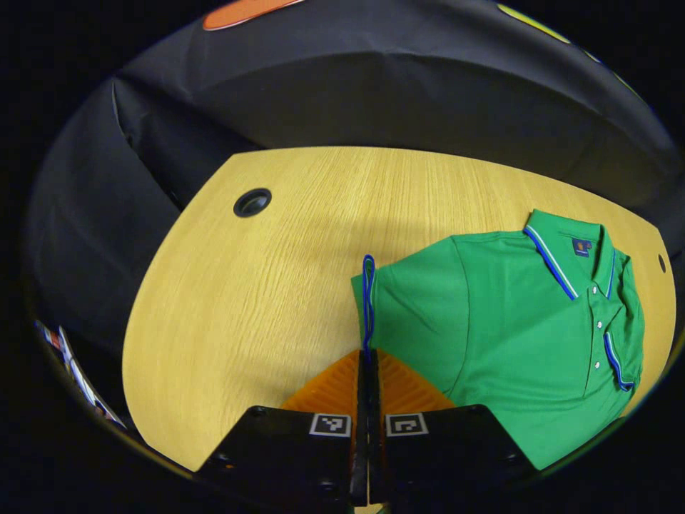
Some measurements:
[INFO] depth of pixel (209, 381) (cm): 16.2
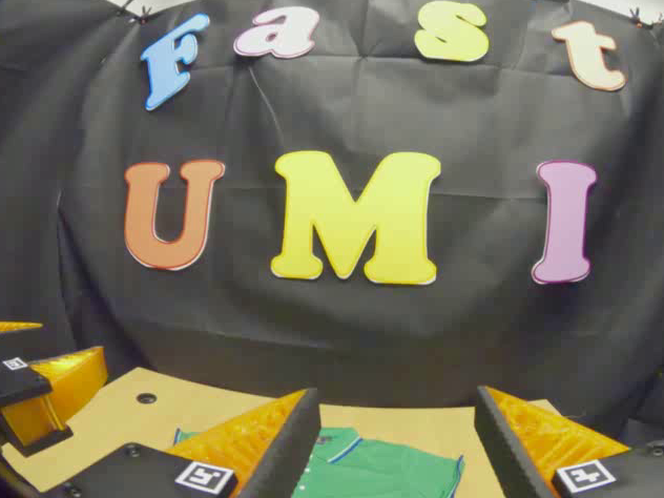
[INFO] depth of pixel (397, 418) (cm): 68.1
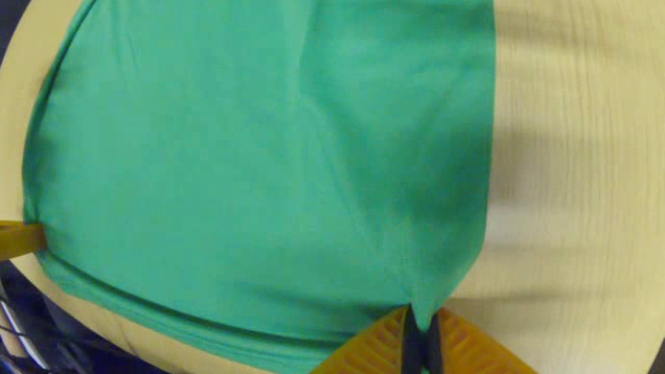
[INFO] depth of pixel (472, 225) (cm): 13.5
